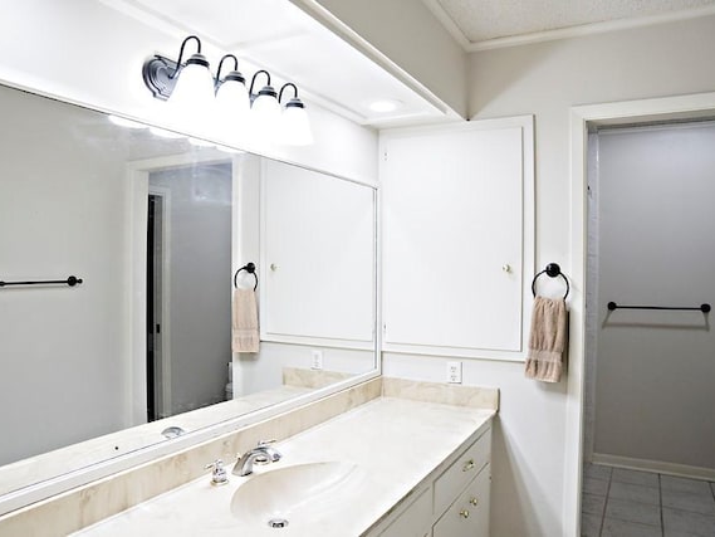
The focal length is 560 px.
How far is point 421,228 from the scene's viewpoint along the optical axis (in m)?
2.67

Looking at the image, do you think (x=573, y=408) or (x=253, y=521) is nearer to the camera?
(x=253, y=521)

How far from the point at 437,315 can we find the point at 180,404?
1.36 metres

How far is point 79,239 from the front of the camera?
1.32m

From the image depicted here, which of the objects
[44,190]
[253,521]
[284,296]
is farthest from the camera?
[284,296]

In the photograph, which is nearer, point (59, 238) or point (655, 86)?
point (59, 238)

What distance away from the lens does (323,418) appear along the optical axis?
88.8 inches

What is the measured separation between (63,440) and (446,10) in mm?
1999

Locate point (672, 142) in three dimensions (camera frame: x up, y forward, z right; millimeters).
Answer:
(873, 3899, 2190)

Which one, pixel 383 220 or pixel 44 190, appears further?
pixel 383 220

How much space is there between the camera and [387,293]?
2752 mm

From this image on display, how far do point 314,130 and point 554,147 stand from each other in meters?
1.04

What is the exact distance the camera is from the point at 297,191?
222 centimetres

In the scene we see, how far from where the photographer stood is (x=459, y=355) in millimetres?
2596

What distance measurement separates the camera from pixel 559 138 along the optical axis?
2.42 metres

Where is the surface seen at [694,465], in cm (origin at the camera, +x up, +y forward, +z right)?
(-134, 383, 229)

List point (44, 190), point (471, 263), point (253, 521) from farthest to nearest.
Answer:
point (471, 263) > point (253, 521) > point (44, 190)

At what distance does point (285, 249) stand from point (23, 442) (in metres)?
1.19

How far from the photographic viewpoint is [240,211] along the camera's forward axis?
1.93 m

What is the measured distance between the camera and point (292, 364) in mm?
2181

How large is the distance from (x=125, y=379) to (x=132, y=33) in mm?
888

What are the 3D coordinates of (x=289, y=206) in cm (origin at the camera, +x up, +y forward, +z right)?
(24, 219, -27)

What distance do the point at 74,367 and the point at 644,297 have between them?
3778mm
